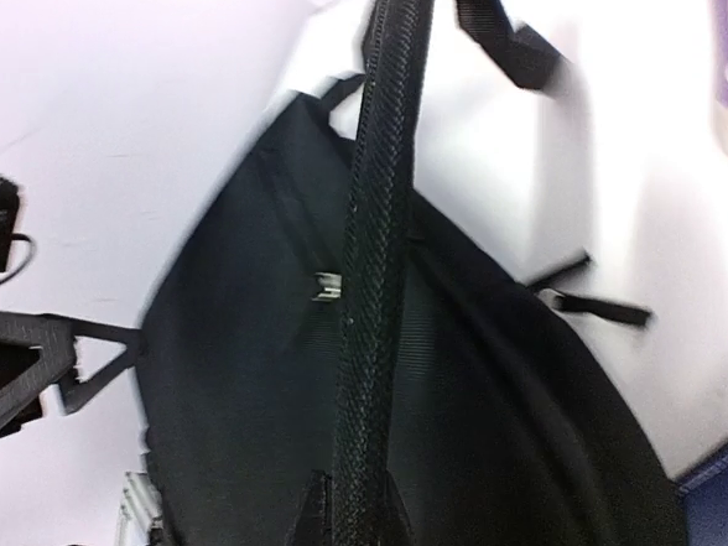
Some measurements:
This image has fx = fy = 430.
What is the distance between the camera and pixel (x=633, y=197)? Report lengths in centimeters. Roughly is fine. It's 19 cm away.
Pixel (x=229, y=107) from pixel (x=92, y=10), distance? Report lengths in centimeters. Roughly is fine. Roughly 24 cm.
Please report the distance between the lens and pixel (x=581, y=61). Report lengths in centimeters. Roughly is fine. Looks like 23 cm.
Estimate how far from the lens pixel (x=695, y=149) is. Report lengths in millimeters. Its depth is about 164 mm.
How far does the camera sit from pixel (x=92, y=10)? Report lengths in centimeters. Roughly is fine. Close to 39 cm.
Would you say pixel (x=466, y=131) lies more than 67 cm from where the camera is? nope
